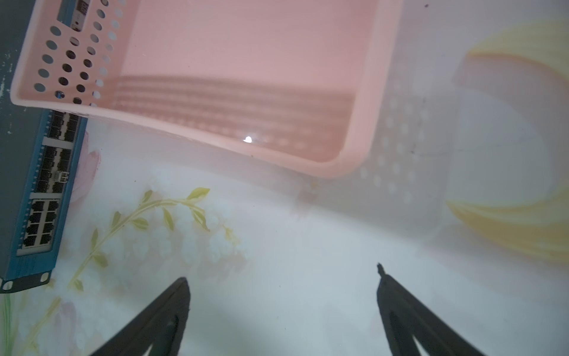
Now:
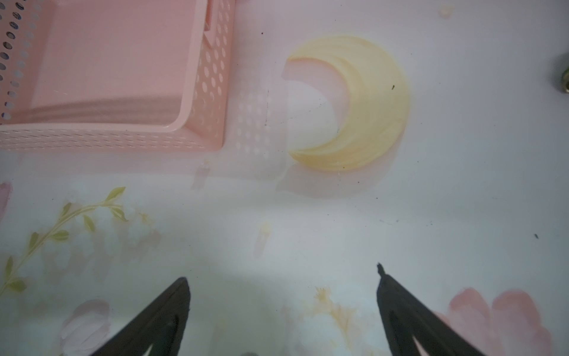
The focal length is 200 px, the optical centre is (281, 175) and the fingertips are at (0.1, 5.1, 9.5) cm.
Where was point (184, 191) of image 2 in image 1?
[280, 216]
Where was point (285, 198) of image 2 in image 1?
[431, 269]
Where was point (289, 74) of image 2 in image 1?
[466, 77]
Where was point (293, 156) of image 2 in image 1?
[456, 212]
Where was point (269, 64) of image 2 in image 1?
[431, 58]
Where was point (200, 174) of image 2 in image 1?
[303, 199]
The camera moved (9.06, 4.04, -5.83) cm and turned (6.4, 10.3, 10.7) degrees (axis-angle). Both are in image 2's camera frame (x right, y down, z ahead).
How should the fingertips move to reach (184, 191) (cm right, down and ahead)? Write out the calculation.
Same point in image 1: (280, 216)
Lens distortion: small
Without the rotation = (280, 216) rotated by (-6.4, -10.3, -10.7) degrees = (253, 243)
Disparity in x = 253 − 184 = 69 px
Pixels from centre = 253 − 281 = -28 px
Depth = (focal length × move right − pixels from centre × move ahead) / disparity = (200 × 9.06 − (-28) × (-5.83)) / 69 = (1812 − 163.24) / 69 = 1648.76 / 69 = 23.9 cm
Right of the camera = (x − centre x) × depth / focal length = (184 − 281) × 23.9 / 200 = -11.6 cm
Down from the camera = (y − centre y) × depth / focal length = (191 − 175) × 23.9 / 200 = 1.9 cm
From the fingertips = (right, down, depth) − fingertips = (-11.6, 1.9, 23.9) − (0.1, 5.1, 9.5) = (-11.7, -3.2, 14.4) cm
Between the fingers? no
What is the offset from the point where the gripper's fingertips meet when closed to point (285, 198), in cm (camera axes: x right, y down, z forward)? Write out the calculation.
Same point in image 1: (431, 269)
Lens distortion: small
Without the rotation = (431, 269) rotated by (-6.4, -10.3, -10.7) degrees = (402, 260)
Disparity in x = 402 − 285 = 117 px
Pixels from centre = 402 − 281 = 121 px
Depth = (focal length × move right − pixels from centre × move ahead) / disparity = (200 × 9.06 − 121 × (-5.83)) / 117 = (1812 − (-705.43)) / 117 = 2517.43 / 117 = 21.5 cm
Right of the camera ≈ 0.4 cm
Down from the camera ≈ 2.3 cm
From the fingertips = (right, down, depth) − fingertips = (0.4, 2.3, 21.5) − (0.1, 5.1, 9.5) = (0.3, -2.8, 12.0) cm
Between the fingers? no
